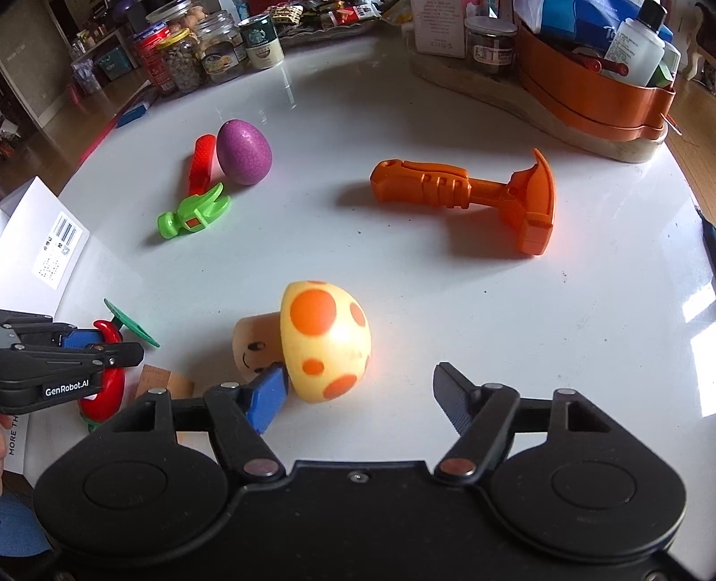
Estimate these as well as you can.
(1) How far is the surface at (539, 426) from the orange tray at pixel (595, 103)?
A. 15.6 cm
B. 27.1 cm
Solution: B. 27.1 cm
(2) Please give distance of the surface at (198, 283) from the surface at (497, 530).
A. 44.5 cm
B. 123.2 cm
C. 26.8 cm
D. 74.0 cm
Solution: C. 26.8 cm
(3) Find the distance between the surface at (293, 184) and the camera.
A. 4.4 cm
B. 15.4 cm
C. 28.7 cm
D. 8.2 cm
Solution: C. 28.7 cm
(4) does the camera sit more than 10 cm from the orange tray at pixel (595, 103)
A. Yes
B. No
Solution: A. Yes
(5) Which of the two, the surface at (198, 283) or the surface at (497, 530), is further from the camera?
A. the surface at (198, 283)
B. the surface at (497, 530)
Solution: A. the surface at (198, 283)
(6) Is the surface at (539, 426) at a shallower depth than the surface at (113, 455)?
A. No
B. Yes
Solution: A. No
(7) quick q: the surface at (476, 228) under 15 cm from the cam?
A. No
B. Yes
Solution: A. No
